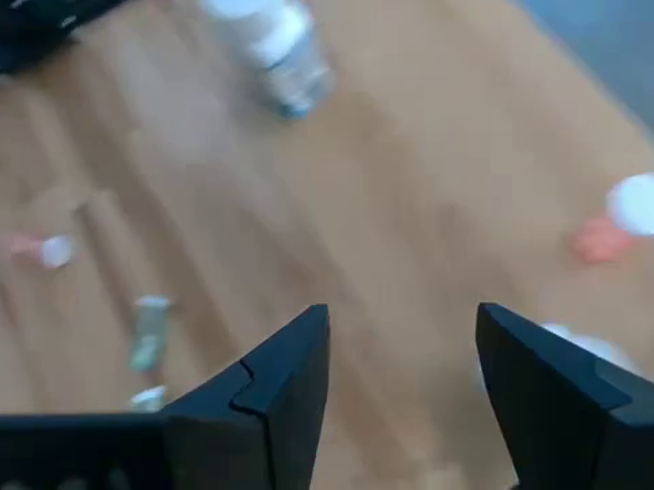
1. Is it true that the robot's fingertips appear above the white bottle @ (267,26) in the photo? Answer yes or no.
No.
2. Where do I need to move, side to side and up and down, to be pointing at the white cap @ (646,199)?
It needs 10.6 centimetres right and 1.0 centimetres up.
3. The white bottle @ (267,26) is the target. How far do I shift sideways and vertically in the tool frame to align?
It's 6.1 centimetres left and 8.2 centimetres up in the gripper's frame.
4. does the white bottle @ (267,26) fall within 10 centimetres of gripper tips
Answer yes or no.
No
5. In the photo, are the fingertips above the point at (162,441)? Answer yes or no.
Yes.
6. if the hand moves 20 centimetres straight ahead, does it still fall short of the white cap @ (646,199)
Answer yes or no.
No
